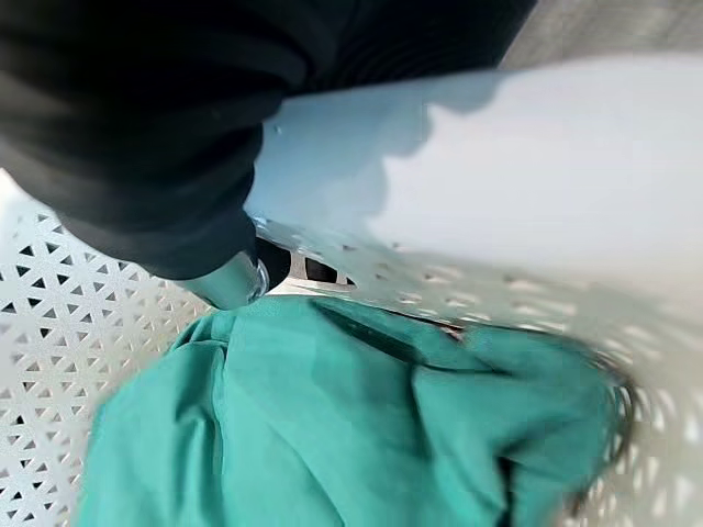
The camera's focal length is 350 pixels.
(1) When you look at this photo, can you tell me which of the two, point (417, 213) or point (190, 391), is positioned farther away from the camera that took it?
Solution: point (190, 391)
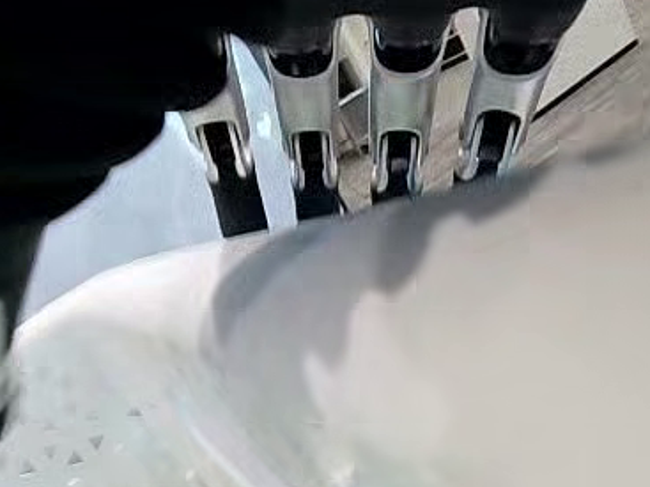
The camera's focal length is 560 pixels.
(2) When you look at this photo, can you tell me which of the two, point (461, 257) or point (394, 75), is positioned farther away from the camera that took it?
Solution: point (394, 75)
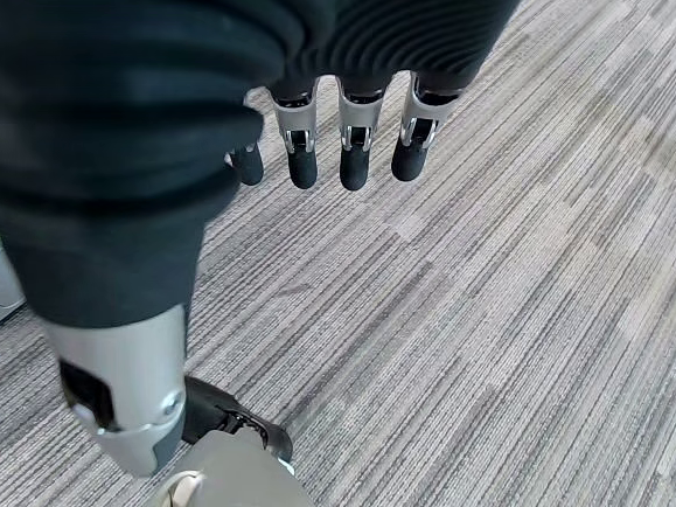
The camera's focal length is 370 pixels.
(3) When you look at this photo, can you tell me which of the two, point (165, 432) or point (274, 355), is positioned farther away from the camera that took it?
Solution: point (274, 355)
